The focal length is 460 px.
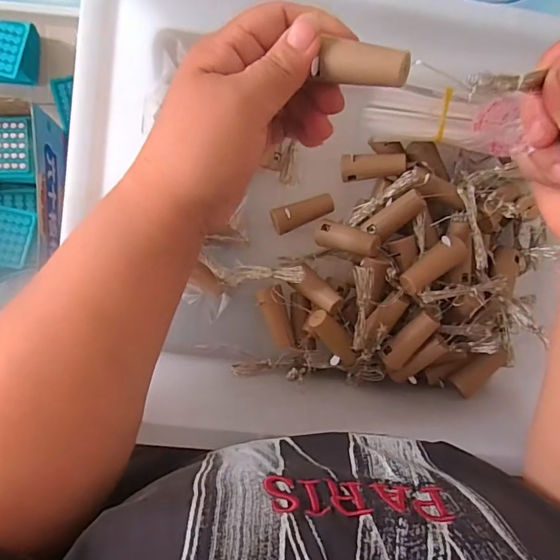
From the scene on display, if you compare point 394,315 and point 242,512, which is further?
point 394,315

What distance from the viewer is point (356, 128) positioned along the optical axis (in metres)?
0.368

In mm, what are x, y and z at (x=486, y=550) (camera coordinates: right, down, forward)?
(86, 113, 190)

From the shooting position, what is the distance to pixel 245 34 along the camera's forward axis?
21.2 centimetres

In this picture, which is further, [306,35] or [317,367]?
[317,367]

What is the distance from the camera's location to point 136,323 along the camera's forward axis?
0.216 m

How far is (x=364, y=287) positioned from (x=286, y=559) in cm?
19.1

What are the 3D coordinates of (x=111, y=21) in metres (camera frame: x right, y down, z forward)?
(-0.094, -0.144, 0.254)

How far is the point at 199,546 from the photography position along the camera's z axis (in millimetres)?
173

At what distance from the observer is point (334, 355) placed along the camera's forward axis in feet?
1.189

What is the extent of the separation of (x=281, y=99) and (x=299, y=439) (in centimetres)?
18.2

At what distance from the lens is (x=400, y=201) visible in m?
0.339

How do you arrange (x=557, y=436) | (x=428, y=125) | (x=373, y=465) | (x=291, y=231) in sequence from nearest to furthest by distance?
1. (x=373, y=465)
2. (x=557, y=436)
3. (x=428, y=125)
4. (x=291, y=231)

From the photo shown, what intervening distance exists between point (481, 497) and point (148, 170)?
22.1 centimetres

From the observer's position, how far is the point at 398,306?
0.337 m

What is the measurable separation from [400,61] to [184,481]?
213 millimetres

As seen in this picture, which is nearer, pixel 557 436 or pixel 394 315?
pixel 557 436

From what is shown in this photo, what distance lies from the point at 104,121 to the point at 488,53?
0.240 metres

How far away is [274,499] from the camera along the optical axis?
198 millimetres

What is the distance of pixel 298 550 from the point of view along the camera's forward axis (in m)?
0.181

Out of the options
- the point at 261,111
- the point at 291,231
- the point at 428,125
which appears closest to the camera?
the point at 261,111

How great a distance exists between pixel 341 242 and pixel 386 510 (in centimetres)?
19.6

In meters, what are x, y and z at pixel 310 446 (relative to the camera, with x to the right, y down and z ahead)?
(0.017, 0.092, 0.251)
